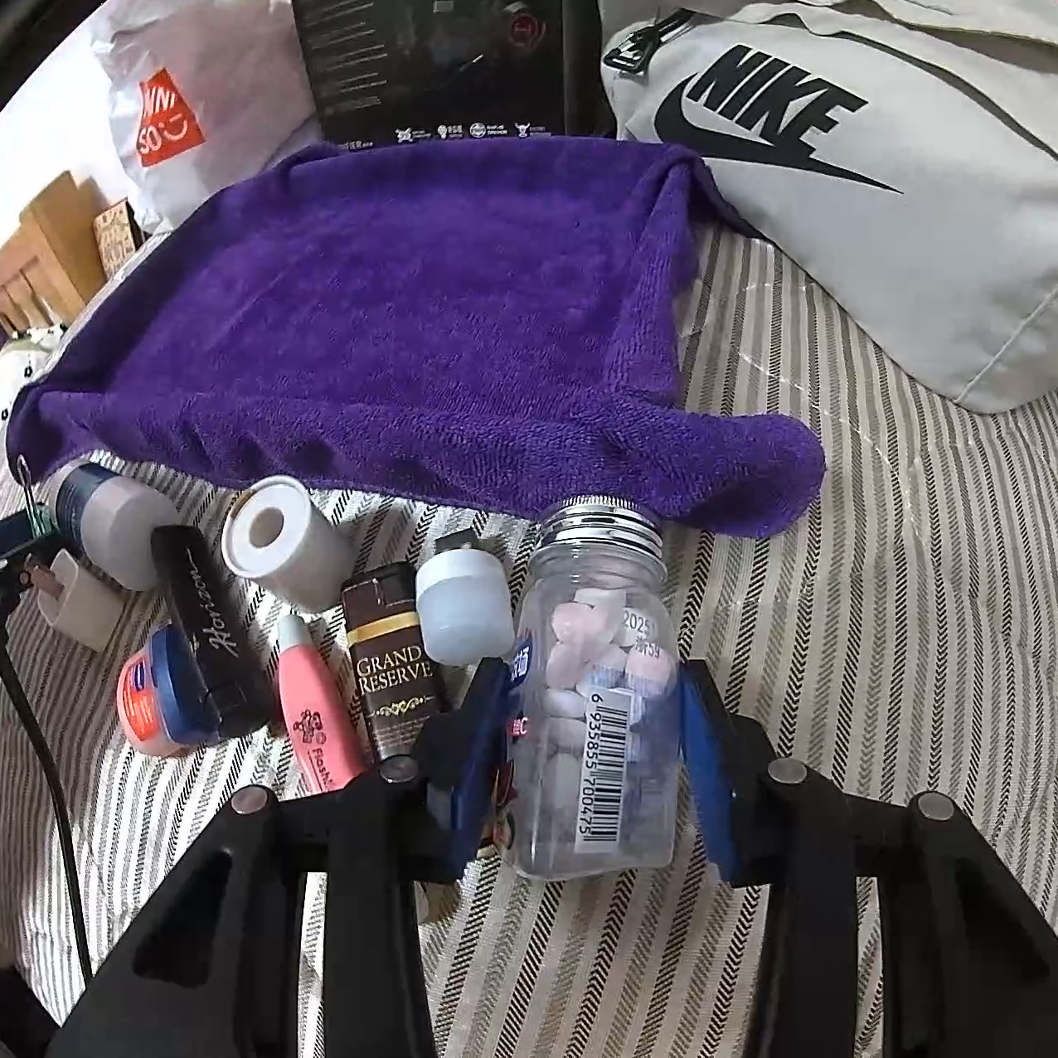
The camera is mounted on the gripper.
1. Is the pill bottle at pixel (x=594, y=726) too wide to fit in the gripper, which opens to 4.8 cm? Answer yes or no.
No.
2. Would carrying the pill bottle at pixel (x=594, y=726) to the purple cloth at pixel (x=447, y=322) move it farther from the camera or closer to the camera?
farther
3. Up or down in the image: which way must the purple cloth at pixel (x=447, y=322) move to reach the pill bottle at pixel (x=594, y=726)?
down
